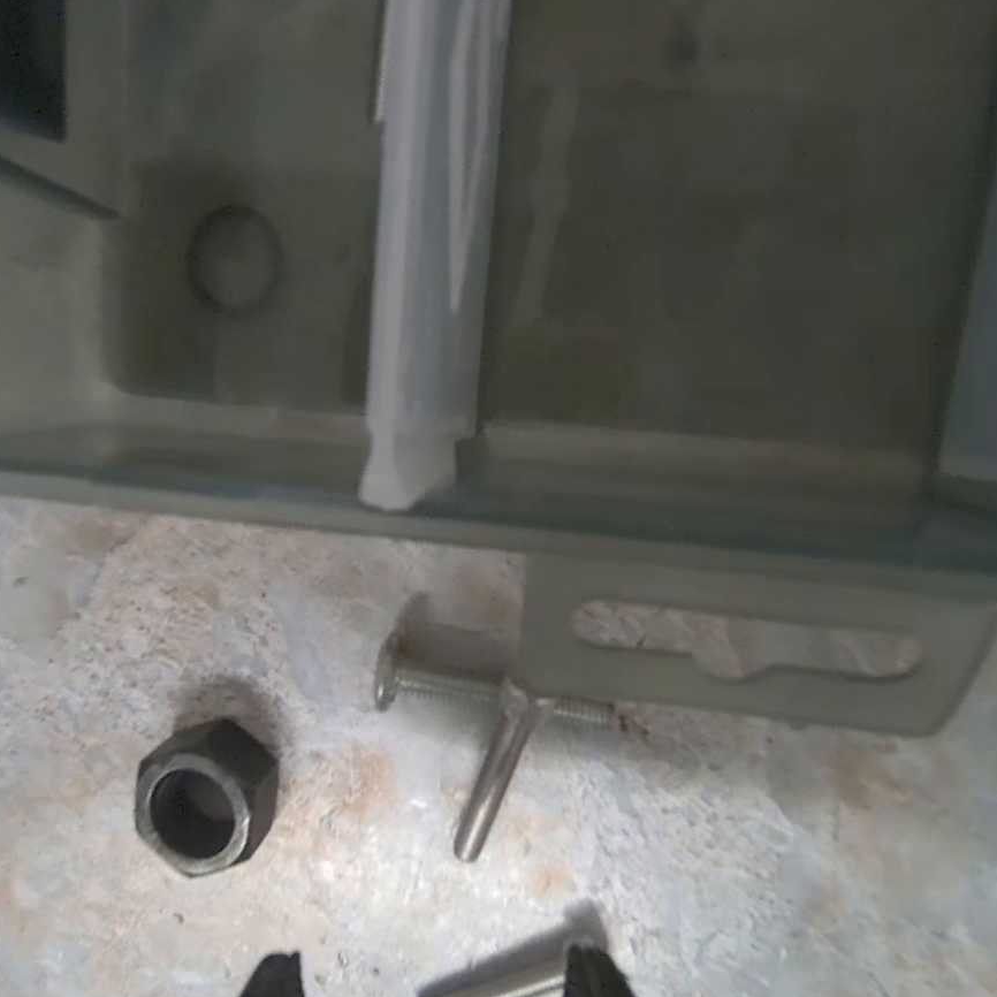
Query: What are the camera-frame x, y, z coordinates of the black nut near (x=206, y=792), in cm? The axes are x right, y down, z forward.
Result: -3.8, 3.8, 13.0
